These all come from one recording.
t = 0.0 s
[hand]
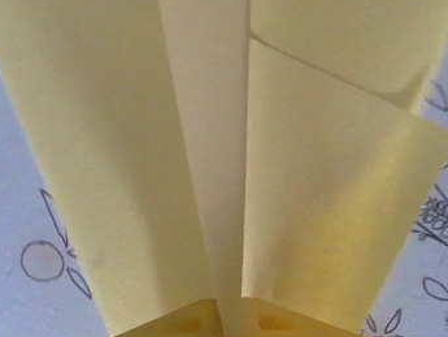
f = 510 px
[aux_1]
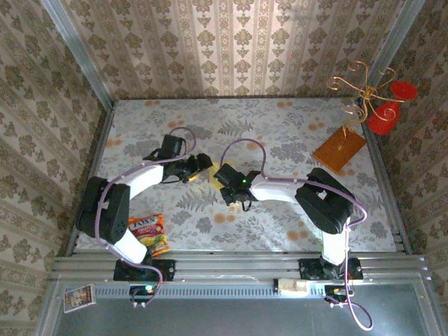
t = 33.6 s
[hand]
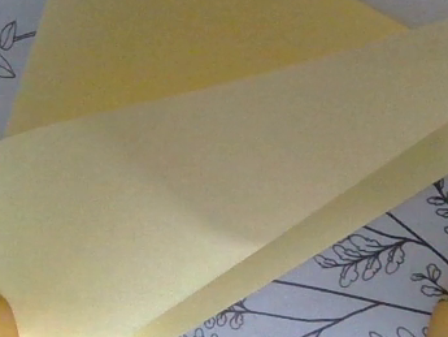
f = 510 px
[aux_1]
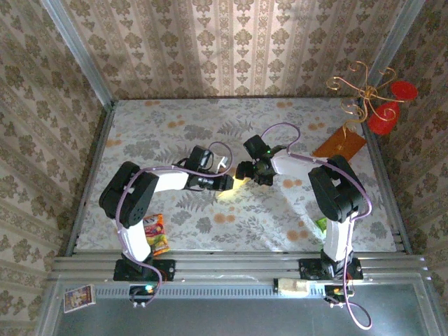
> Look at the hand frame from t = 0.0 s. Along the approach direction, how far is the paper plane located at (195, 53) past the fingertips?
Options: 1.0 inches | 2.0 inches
1.0 inches
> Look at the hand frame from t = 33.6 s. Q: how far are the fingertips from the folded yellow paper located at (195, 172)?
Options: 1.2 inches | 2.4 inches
1.2 inches
